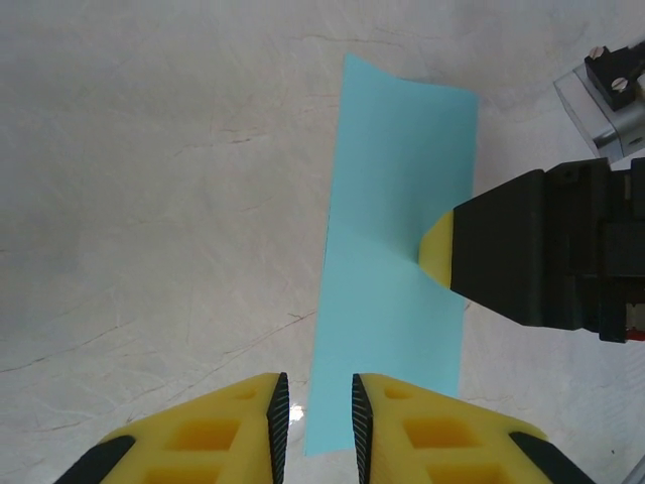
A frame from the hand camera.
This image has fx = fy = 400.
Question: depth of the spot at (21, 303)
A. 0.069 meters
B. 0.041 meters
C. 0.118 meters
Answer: C

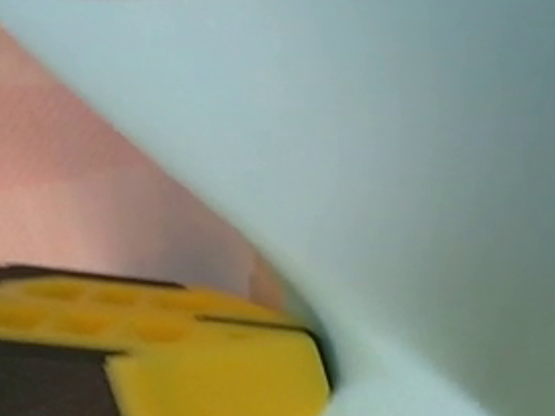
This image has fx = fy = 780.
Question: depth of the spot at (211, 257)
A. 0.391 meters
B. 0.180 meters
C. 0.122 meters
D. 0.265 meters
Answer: B

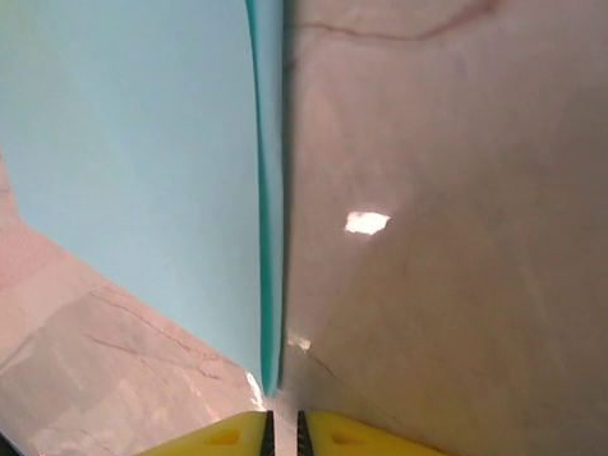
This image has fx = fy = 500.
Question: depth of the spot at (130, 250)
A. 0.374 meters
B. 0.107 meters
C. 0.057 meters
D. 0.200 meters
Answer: B

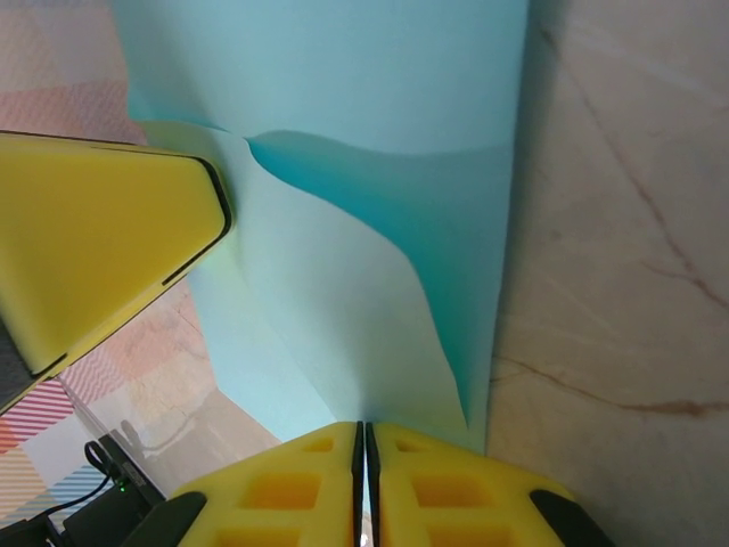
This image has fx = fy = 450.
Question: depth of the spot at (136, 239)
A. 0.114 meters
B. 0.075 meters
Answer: B

